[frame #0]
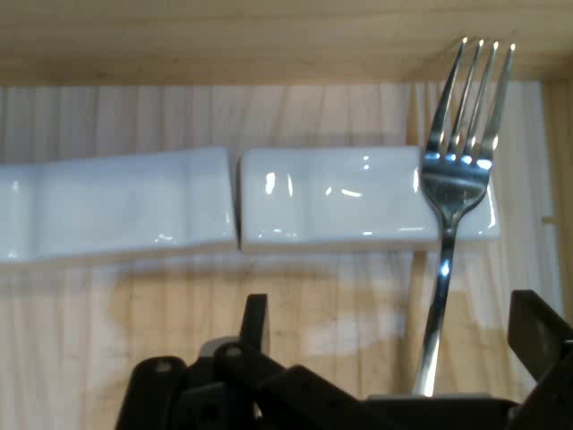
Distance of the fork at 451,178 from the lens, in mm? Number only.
221
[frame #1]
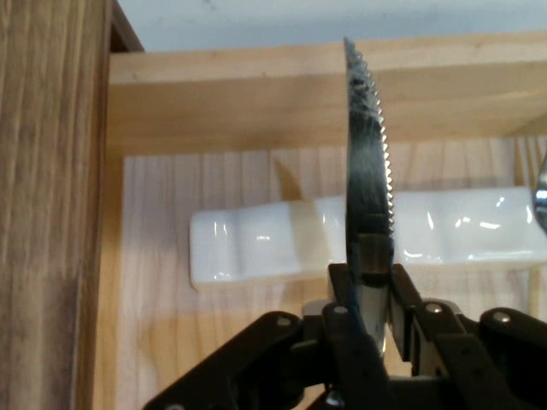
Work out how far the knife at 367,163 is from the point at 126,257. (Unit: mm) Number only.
182
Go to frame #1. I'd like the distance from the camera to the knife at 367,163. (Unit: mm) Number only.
164
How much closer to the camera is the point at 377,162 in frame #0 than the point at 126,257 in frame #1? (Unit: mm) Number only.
72
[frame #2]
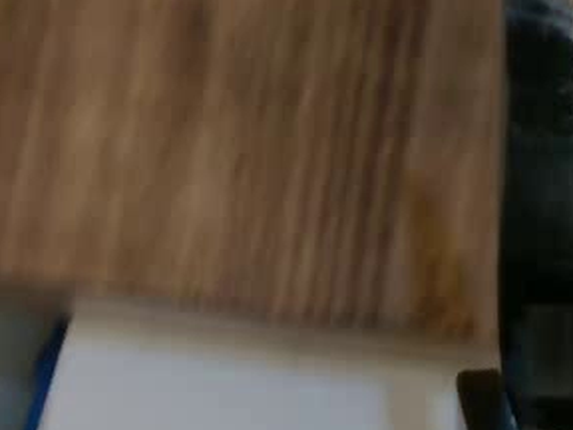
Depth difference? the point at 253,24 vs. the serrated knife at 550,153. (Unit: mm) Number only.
229
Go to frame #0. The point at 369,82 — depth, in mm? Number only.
247
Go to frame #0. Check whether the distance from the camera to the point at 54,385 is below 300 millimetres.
Yes.
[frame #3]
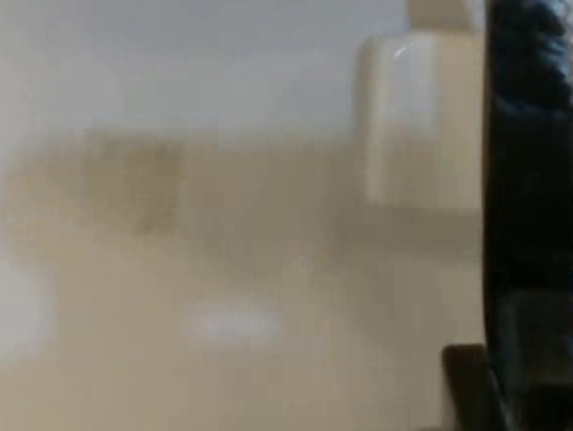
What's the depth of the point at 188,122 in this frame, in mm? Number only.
233
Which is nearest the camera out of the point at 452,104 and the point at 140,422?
point at 452,104
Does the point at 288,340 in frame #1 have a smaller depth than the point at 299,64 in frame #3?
Yes.
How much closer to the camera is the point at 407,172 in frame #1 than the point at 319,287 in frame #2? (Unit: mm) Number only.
68
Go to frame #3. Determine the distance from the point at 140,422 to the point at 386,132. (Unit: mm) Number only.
78
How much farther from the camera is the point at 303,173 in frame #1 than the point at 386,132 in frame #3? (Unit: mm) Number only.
92
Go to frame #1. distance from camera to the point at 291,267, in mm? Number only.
271
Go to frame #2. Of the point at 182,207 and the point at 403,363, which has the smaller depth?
point at 182,207
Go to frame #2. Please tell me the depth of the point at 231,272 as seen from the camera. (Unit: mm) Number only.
378
